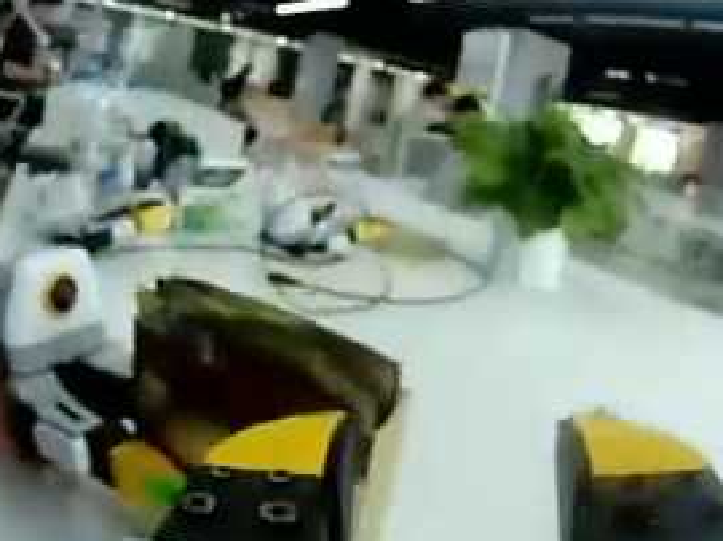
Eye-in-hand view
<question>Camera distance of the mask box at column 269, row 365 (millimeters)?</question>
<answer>216mm</answer>
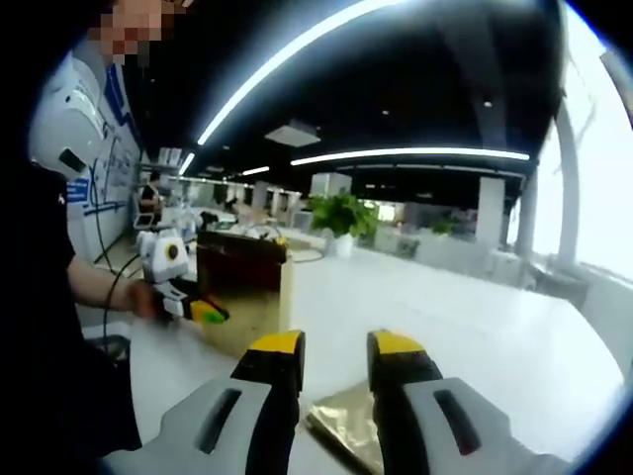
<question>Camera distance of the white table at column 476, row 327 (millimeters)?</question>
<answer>382mm</answer>
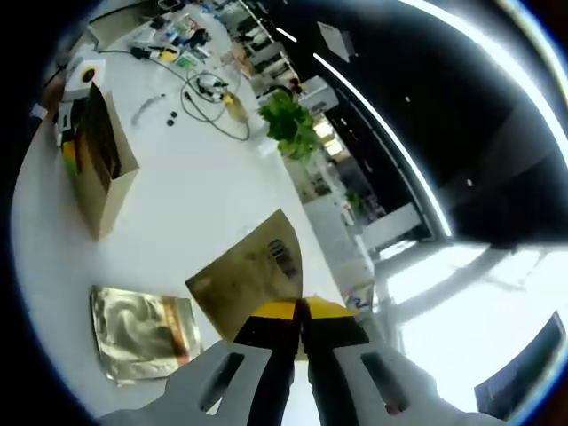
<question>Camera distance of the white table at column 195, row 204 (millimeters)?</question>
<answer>378mm</answer>
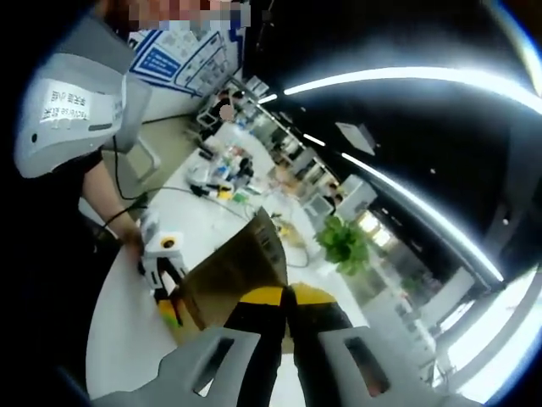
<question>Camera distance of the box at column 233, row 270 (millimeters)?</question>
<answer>133mm</answer>
